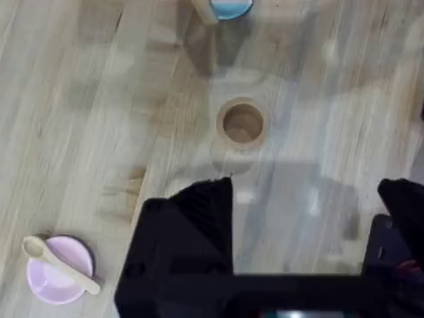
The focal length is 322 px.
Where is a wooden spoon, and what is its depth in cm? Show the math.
Pixel: (62, 264)
Endpoints: (24, 238), (93, 294)
Size in pixels = √((93 − 24)² + (294 − 238)²) = 89 px
Physical size ≈ 10.7 cm
Distance = focal length × physical size ÷ size in pixels = 322 × 10.7 ÷ 89 = 38.7 cm
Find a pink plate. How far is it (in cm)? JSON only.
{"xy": [70, 283], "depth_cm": 38.5}
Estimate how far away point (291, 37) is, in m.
0.416
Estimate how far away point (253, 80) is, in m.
0.411
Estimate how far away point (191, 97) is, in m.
0.410
